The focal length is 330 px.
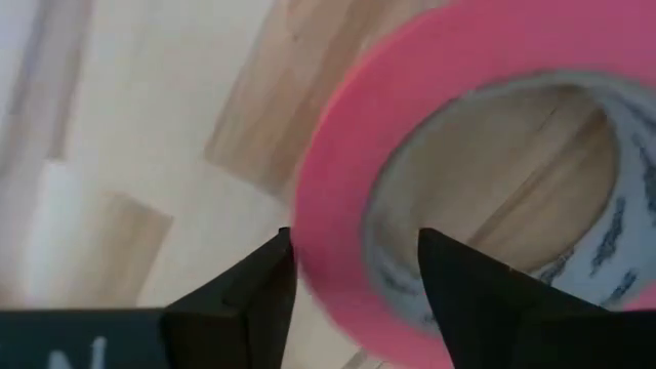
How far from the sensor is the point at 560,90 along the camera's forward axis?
9.5cm

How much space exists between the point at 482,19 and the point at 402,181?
0.056 meters

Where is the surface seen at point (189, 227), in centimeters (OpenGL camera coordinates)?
(-5.4, -1.5, -12.6)

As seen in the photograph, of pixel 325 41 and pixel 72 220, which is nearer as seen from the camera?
pixel 325 41

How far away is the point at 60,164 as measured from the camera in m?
0.117

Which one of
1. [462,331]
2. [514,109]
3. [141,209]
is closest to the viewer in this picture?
[462,331]

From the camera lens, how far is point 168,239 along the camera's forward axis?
0.422 ft

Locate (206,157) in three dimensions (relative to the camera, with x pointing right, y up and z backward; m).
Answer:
(-0.043, 0.010, -0.114)

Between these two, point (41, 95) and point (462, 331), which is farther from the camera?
point (41, 95)

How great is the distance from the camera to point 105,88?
106 mm

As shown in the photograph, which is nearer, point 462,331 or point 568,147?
point 462,331

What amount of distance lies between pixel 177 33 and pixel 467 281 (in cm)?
10.5

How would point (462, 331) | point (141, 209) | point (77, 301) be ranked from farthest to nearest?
point (77, 301) → point (141, 209) → point (462, 331)

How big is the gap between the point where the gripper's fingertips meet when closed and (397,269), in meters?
0.015

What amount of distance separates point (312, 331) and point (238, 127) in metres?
0.093

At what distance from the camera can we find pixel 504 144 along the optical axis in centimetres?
10.8

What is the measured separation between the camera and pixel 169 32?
0.098 m

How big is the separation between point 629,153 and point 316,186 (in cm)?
9.0

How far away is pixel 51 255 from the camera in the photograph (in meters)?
0.134

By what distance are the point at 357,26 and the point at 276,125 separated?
0.127 ft

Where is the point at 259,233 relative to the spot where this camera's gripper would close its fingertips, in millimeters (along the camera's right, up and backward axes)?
(-37, 2, -16)

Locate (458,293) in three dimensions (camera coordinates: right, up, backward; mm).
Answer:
(31, -26, -80)

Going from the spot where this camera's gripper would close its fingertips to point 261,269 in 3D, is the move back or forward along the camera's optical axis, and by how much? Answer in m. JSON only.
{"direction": "back", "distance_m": 0.035}

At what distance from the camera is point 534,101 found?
0.100 metres

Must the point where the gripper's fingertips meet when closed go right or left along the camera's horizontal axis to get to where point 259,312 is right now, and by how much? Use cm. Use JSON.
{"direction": "left", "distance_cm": 2.4}

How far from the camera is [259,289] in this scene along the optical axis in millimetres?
66

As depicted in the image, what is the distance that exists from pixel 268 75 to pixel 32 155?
0.090m
